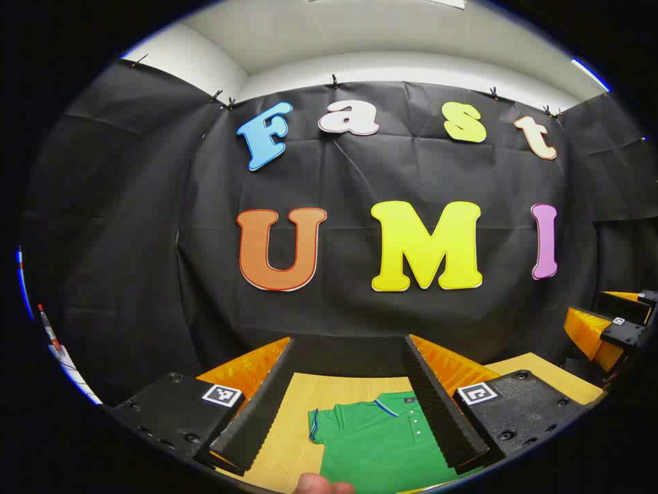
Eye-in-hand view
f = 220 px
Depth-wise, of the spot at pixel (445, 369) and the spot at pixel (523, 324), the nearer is the spot at pixel (445, 369).
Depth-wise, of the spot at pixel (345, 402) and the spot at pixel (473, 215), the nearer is the spot at pixel (345, 402).
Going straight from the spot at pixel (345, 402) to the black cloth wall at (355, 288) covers 377 mm.
